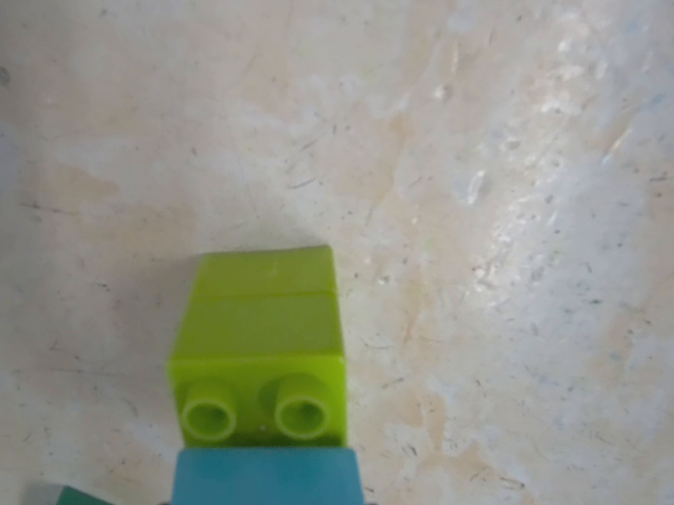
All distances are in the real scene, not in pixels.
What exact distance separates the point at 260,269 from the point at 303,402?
30 mm

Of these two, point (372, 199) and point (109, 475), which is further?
point (109, 475)

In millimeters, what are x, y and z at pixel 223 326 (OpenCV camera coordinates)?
(-20, 13, 82)

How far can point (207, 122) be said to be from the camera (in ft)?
0.299

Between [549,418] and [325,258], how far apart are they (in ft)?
0.259

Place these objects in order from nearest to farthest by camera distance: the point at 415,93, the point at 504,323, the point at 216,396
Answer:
1. the point at 216,396
2. the point at 415,93
3. the point at 504,323

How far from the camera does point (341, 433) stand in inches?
3.27

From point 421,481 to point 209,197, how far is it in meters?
0.103

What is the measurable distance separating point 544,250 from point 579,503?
87mm

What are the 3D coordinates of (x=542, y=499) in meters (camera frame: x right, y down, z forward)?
(0.060, 0.069, 0.155)

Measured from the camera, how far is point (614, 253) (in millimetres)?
115

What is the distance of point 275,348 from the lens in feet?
0.253

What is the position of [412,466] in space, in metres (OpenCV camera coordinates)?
(0.020, 0.058, 0.144)

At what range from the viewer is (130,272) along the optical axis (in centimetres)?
10.4

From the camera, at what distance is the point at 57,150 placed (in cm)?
9.0

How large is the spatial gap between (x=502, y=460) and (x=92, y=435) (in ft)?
0.389

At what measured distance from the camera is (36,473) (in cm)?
13.3

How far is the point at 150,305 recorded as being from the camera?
0.359 feet

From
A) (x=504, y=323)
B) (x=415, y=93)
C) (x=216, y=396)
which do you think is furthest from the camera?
(x=504, y=323)

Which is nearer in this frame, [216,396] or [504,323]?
[216,396]

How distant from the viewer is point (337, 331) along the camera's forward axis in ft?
0.270

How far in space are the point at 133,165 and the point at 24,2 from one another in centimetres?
3.3

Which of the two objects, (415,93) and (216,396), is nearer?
(216,396)
